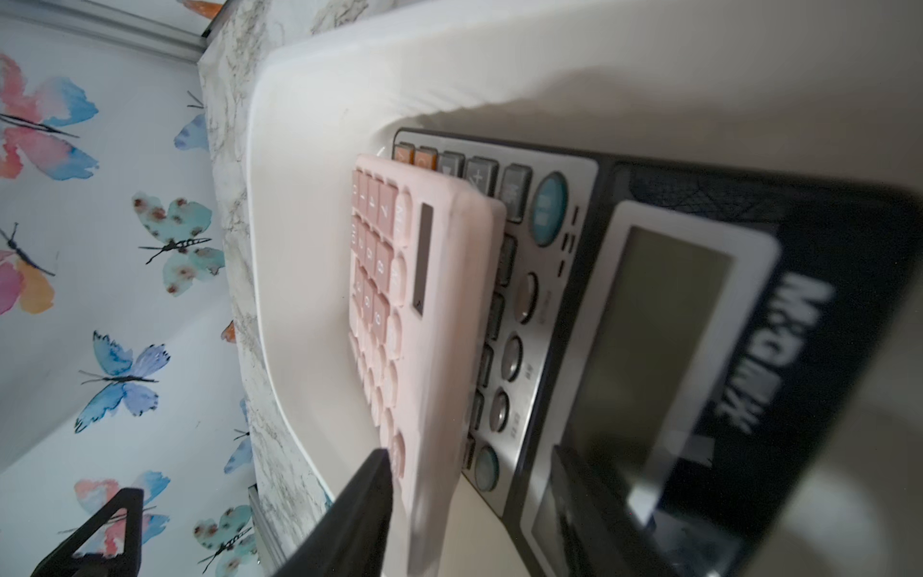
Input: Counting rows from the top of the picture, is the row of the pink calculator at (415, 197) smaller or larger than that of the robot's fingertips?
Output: smaller
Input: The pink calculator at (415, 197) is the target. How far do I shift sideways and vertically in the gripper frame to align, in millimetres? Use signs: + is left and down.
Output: [16, -66]
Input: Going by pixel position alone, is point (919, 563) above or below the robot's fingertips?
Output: below
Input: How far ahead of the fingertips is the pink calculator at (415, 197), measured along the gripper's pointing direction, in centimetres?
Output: 3.9
